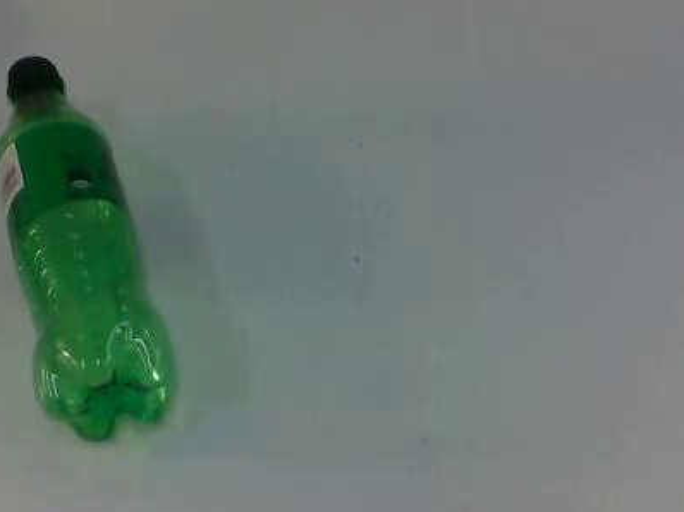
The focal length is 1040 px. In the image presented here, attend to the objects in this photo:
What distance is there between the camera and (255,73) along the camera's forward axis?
64.1cm

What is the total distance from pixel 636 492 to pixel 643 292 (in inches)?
4.52

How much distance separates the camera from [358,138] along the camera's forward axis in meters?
0.601

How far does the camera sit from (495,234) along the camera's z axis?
1.800 feet

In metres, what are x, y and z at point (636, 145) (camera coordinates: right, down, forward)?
(0.161, -0.060, 0.598)

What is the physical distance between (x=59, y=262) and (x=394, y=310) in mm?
162

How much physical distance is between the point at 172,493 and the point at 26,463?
6.7 cm

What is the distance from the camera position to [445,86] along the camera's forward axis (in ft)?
2.080

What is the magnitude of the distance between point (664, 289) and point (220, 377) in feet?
0.720

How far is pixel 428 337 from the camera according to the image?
50.0 cm

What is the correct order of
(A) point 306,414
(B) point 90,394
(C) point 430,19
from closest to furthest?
(B) point 90,394 < (A) point 306,414 < (C) point 430,19

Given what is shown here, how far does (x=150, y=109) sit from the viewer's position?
24.24 inches

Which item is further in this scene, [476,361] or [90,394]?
[476,361]

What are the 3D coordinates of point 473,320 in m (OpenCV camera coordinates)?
(0.063, 0.031, 0.508)

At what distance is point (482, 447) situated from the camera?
1.498 feet

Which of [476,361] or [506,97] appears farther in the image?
[506,97]

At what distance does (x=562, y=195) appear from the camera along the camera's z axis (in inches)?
22.44

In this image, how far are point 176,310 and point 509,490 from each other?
181 millimetres

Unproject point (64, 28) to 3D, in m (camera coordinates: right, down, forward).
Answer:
(-0.177, -0.145, 0.671)

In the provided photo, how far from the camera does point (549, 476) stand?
1.469 ft

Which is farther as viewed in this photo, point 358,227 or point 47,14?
point 47,14

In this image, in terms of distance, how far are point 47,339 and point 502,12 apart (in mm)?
383

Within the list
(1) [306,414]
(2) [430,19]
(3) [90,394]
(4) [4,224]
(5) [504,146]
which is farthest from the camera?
(2) [430,19]
